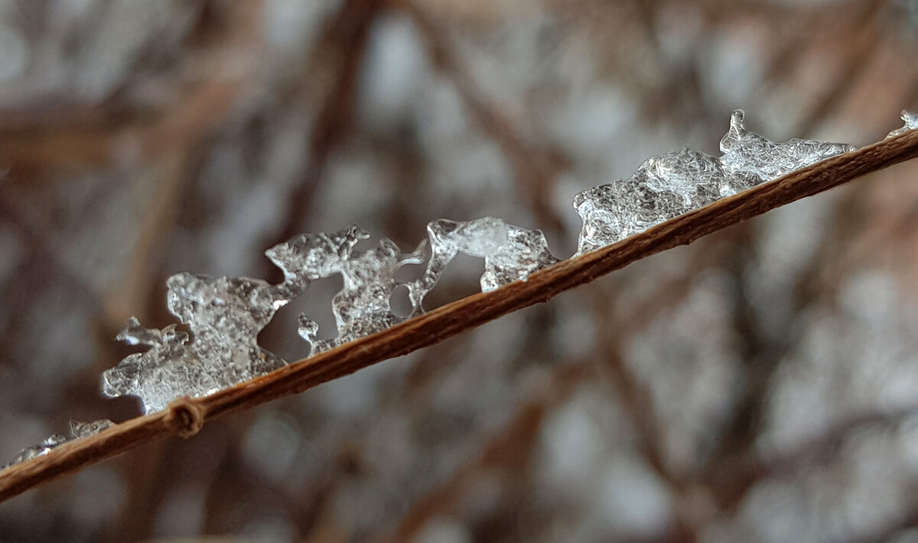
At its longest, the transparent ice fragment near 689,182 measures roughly 2.3 centimetres.
